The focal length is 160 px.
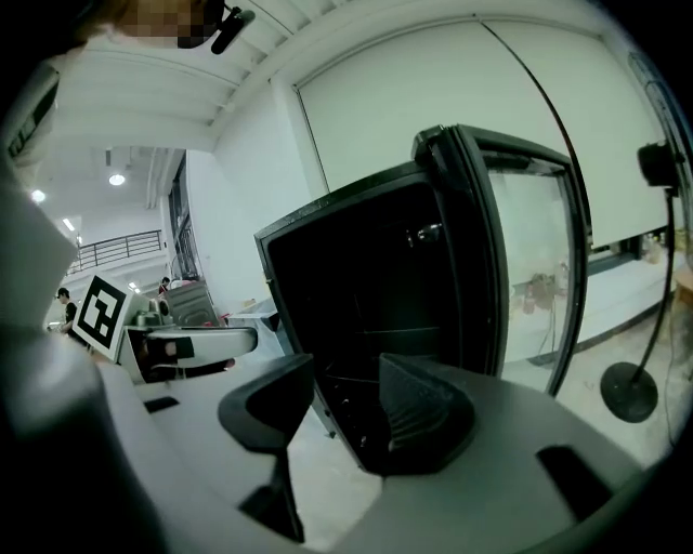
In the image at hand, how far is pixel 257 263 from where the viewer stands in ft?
4.367

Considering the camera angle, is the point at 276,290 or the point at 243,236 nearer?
the point at 276,290

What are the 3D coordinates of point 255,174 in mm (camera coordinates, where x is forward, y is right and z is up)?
(1125, -747, 796)

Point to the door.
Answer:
[530, 261]

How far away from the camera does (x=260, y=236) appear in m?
0.316

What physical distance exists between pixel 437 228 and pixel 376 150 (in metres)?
0.998

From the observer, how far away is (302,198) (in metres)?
0.982

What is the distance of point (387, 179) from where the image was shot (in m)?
0.200

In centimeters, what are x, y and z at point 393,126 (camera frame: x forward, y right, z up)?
(81.1, 30.3, 92.5)

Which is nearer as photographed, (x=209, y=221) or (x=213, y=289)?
(x=209, y=221)

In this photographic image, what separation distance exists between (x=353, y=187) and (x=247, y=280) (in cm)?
160.2

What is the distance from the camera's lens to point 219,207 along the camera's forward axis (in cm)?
145.9

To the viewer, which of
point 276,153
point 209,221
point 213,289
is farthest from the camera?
point 213,289

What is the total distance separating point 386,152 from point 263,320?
1152 millimetres

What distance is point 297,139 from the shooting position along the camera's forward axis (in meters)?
0.919

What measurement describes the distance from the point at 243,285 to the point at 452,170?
6.018ft

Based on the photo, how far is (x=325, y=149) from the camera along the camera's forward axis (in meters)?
1.041

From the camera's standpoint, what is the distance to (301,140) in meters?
0.952
